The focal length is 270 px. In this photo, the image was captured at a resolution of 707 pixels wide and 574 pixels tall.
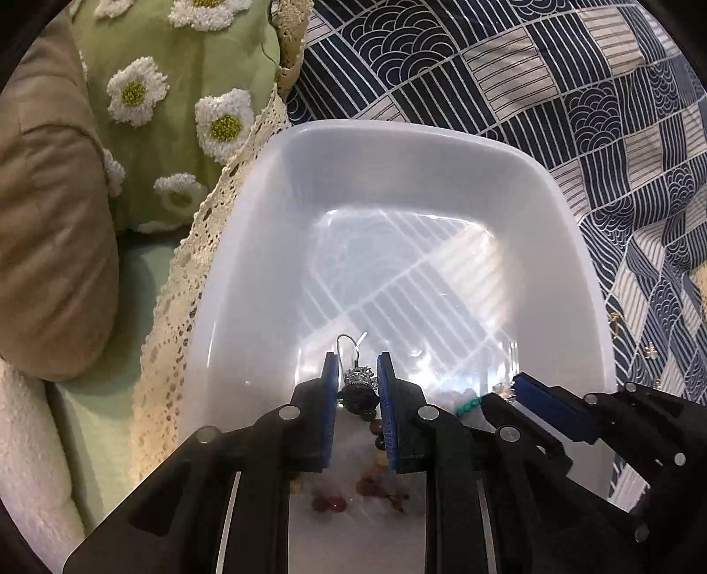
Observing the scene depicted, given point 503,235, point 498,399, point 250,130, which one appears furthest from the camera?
point 503,235

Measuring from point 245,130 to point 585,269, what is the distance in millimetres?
219

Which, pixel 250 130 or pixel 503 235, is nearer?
pixel 250 130

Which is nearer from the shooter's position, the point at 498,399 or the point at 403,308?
the point at 498,399

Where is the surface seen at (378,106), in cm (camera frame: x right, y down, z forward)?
(2.1, -15.6, 18.8)

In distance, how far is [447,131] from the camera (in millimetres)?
166

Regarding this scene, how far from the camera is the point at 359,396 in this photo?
12.1 cm

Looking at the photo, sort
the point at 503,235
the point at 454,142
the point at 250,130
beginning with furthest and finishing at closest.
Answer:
1. the point at 503,235
2. the point at 454,142
3. the point at 250,130

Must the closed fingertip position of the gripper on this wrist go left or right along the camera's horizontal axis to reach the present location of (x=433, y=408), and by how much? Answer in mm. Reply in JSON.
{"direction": "right", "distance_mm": 26}

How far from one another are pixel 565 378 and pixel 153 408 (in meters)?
0.257

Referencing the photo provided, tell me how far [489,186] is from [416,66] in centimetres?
11.6

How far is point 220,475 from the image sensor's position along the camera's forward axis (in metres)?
0.057

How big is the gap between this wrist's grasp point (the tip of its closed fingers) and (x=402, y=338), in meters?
0.054

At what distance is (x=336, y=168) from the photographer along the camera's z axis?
188 mm

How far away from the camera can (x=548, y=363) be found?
0.445 ft

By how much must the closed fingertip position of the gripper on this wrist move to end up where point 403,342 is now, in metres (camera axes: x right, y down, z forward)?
(0.033, -0.003, 0.042)

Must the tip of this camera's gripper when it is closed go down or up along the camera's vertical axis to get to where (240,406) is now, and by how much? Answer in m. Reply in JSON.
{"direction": "down", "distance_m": 0.019}

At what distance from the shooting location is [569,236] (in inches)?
5.13

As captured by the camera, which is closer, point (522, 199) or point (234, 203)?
point (234, 203)

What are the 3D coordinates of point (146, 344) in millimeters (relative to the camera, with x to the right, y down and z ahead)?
(-126, 31, 129)

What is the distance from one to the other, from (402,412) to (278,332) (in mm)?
97

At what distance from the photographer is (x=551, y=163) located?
0.197 m

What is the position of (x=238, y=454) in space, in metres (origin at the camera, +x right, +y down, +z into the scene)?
(-0.033, 0.047, 0.065)

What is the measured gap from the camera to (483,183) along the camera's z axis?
7.26 inches

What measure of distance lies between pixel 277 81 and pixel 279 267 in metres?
0.145

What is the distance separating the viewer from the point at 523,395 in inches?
4.68

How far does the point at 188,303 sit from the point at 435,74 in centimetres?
24.9
